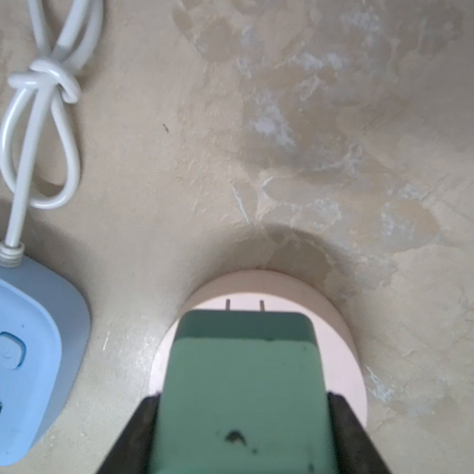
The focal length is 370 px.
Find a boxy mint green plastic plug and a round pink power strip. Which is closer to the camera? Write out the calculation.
Boxy mint green plastic plug: pixel (244, 467), depth ≈ 7.3 cm
Round pink power strip: pixel (252, 289), depth ≈ 17.2 cm
Comparison: 7.3 < 17.2
Answer: boxy mint green plastic plug
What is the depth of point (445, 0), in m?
0.157
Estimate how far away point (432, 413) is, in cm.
18.8
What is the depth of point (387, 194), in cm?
17.3
